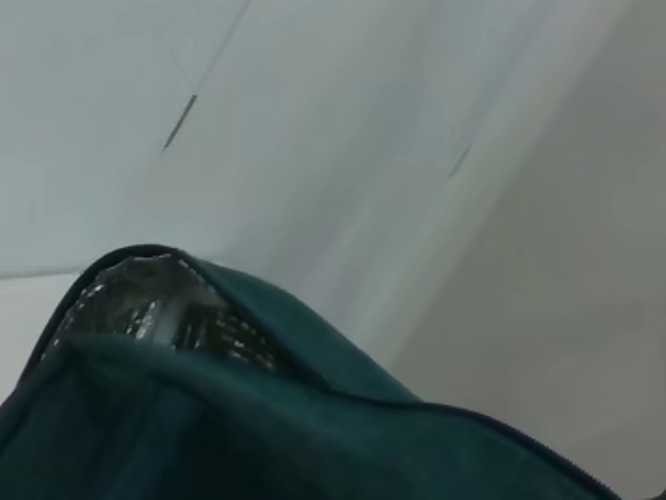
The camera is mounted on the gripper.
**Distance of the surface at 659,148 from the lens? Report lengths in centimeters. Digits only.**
176.0

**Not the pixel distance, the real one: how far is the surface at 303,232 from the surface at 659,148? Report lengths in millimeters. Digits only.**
821

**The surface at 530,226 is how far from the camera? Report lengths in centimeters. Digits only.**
183.1

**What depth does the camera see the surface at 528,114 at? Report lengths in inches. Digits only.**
63.8

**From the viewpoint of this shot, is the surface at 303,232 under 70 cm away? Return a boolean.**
False

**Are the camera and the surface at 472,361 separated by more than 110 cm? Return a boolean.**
True

